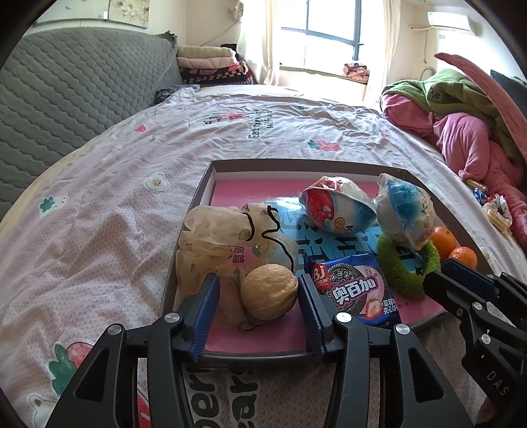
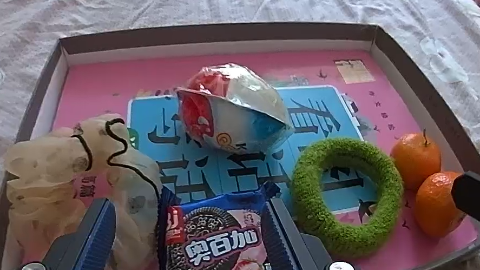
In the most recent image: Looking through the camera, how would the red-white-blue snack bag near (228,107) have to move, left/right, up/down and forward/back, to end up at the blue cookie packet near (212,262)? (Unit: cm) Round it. 1 centimeter left, 7 centimeters down, 4 centimeters back
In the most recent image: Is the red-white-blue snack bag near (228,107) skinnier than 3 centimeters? nope
